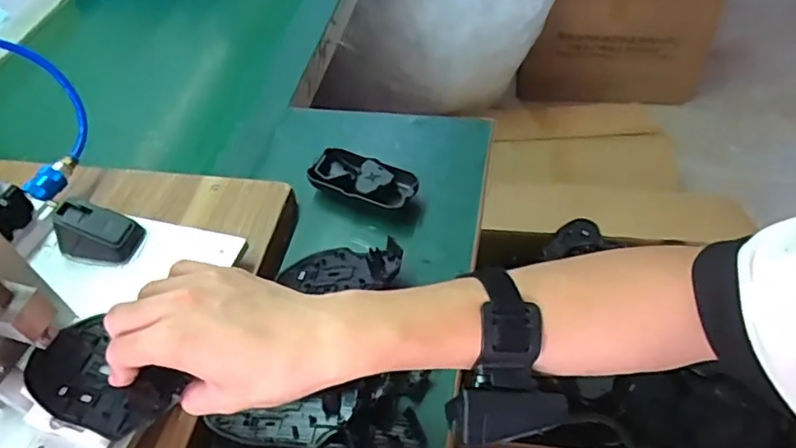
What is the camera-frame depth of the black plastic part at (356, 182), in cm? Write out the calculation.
Edges: (312, 163), (415, 195)
True span across the line of sight ≈ 10.7 cm
Span in pixels = √((415 - 312)² + (195 - 163)²) = 108 px
Focal length ≈ 590 px
Depth = focal length · true span / span in pixels = 590 · 10.7 / 108 = 58.5 cm
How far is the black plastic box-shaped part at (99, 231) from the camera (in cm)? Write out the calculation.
Edges: (52, 216), (139, 247)
True span across the line of sight ≈ 7.9 cm
Span in pixels = √((139 - 52)² + (247 - 216)²) = 92 px
Depth = focal length · true span / span in pixels = 590 · 7.9 / 92 = 50.7 cm
